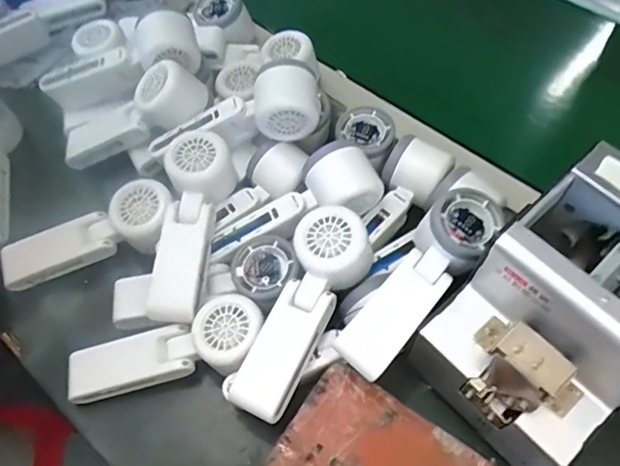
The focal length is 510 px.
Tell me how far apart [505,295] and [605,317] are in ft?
0.267

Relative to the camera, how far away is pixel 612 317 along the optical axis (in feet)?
0.978

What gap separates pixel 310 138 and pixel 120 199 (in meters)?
0.186

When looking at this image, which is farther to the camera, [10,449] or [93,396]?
[10,449]

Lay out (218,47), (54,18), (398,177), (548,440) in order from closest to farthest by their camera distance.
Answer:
(548,440)
(398,177)
(218,47)
(54,18)

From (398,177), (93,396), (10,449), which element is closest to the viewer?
(93,396)

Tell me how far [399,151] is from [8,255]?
37.3cm

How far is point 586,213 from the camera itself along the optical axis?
14.43 inches

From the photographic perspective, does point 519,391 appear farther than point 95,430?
No

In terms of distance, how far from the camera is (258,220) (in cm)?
44.3

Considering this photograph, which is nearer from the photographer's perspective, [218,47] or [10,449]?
[218,47]

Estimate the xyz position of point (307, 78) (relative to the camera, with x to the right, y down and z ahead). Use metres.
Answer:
(-0.003, -0.138, 0.456)

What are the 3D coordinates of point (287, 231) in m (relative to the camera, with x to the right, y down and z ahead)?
(-0.019, -0.002, 0.439)

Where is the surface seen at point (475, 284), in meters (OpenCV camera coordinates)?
(0.122, 0.038, 0.376)

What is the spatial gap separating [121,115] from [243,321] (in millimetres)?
269

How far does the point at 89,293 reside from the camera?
18.26 inches

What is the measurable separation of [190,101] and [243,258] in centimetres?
16.9

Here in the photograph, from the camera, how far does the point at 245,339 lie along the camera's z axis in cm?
38.8

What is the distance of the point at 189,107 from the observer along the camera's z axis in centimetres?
49.2

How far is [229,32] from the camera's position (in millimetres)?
592

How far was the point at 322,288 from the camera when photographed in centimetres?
39.6

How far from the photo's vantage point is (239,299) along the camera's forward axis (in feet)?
1.351

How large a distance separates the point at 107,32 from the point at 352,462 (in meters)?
0.533
